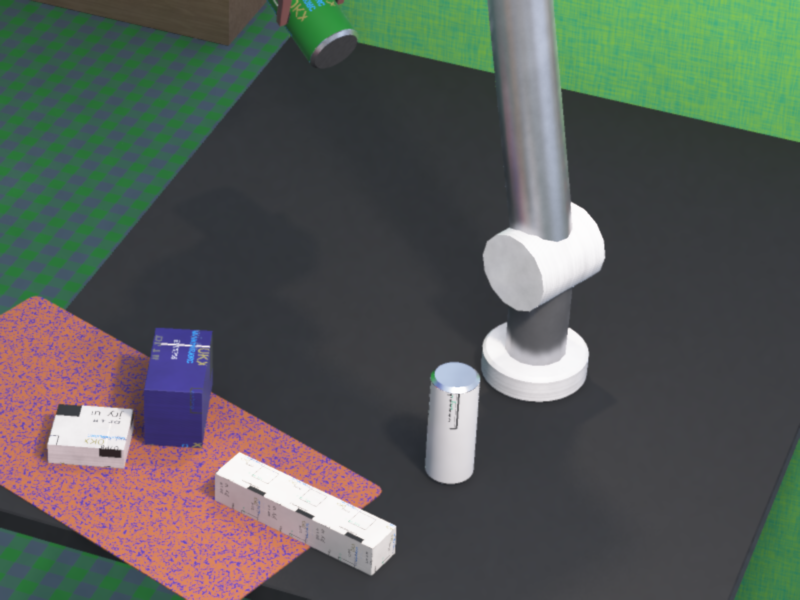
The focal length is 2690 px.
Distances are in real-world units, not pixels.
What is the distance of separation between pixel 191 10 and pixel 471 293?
7.714 ft

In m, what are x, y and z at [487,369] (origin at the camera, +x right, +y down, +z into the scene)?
(0.100, 0.080, 3.085)

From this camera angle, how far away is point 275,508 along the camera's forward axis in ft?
9.361

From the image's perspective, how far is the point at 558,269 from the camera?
297.6cm

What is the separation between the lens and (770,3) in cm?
345.4

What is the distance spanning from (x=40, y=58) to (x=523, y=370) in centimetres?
256.6

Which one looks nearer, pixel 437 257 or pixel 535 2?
pixel 535 2

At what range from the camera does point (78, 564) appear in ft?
13.722

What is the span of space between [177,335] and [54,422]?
171 millimetres

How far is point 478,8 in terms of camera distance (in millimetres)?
3614

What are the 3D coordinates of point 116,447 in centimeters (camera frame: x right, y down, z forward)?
(-30.9, 16.1, 292.8)

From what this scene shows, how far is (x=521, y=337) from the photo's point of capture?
3.053 metres

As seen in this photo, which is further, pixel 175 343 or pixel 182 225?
pixel 182 225

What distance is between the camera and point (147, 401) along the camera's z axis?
2940mm

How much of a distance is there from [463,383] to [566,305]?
0.219 metres

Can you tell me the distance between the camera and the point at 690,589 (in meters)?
2.824

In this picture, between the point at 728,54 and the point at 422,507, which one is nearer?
the point at 422,507
